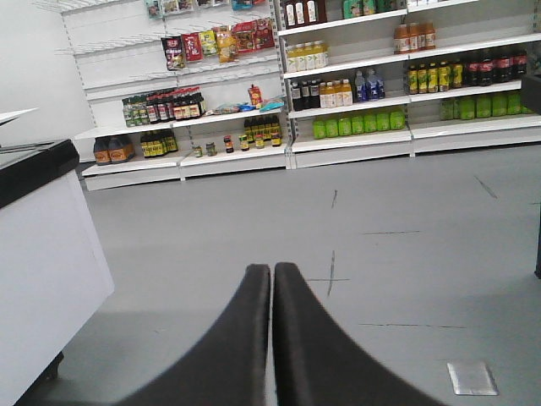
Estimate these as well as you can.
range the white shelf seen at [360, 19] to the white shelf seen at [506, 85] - 108.7 centimetres.
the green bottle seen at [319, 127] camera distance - 327.6 centimetres.
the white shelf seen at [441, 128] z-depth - 306.0 centimetres.
